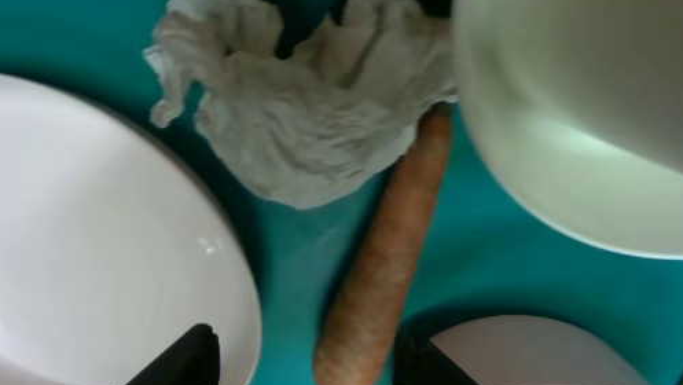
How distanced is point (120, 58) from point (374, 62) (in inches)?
3.65

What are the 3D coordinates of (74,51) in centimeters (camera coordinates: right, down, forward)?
(-9.4, -5.0, 14.9)

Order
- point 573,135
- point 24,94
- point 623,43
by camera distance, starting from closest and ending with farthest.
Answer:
point 623,43
point 573,135
point 24,94

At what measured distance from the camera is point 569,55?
0.094m

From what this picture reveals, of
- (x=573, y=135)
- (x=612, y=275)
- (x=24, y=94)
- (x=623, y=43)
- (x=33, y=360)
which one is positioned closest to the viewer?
(x=623, y=43)

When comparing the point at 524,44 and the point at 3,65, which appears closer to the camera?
the point at 524,44

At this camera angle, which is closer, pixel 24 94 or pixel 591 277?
pixel 24 94

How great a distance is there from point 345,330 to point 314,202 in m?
0.060

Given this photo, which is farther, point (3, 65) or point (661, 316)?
point (661, 316)

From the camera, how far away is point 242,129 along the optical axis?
4.87 inches

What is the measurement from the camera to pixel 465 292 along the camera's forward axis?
0.184 metres

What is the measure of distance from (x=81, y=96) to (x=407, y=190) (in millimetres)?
119

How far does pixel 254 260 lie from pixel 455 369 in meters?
0.123

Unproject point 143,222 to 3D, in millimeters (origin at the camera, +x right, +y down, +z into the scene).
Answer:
(-80, 12, 174)

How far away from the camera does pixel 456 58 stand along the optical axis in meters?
0.099

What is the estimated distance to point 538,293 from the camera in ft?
0.597

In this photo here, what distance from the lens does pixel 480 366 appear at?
0.160 m

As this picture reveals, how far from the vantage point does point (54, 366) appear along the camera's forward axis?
0.710ft

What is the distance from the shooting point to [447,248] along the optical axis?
0.576ft

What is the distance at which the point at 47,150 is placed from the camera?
0.531 feet

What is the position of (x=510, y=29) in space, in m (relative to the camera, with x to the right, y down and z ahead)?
(0.036, -0.035, 0.098)

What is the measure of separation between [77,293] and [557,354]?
199mm

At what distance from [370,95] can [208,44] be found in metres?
0.045
